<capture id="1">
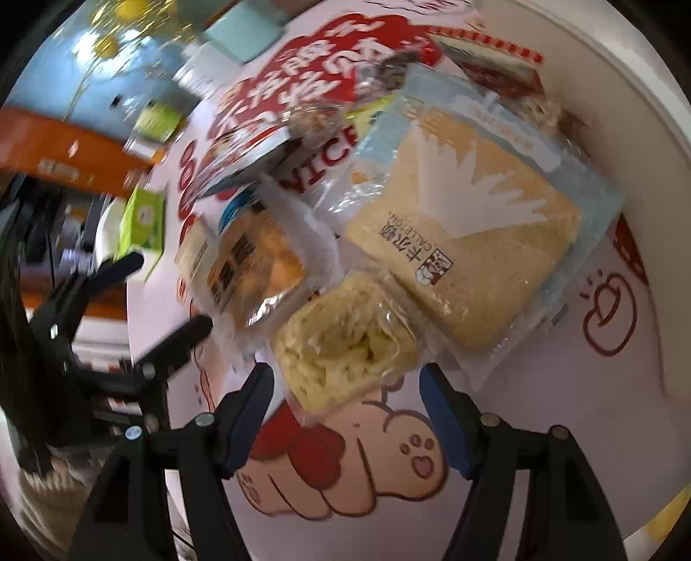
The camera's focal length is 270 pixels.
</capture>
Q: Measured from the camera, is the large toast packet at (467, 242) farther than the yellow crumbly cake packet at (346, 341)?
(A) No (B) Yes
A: A
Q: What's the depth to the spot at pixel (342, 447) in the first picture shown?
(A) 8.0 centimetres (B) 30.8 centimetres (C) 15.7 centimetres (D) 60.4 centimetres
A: C
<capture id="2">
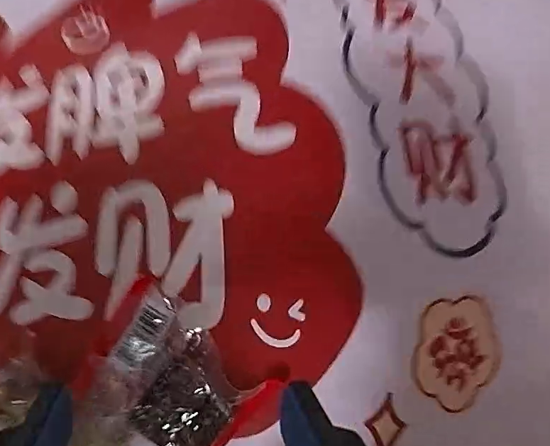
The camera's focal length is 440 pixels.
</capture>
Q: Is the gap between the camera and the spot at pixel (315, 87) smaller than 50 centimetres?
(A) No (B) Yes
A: B
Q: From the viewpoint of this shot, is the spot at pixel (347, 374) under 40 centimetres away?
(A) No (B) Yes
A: B
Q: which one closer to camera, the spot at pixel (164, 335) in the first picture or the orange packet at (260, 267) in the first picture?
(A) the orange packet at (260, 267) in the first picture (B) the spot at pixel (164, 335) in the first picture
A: A
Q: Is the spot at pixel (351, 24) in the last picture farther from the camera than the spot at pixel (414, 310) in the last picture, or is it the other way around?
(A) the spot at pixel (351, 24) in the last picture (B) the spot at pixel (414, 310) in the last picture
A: A
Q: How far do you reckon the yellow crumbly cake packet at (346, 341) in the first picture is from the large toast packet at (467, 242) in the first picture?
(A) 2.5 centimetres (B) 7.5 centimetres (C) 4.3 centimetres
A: B
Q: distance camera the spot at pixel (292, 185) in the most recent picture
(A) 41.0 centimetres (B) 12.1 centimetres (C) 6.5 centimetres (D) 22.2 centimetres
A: D
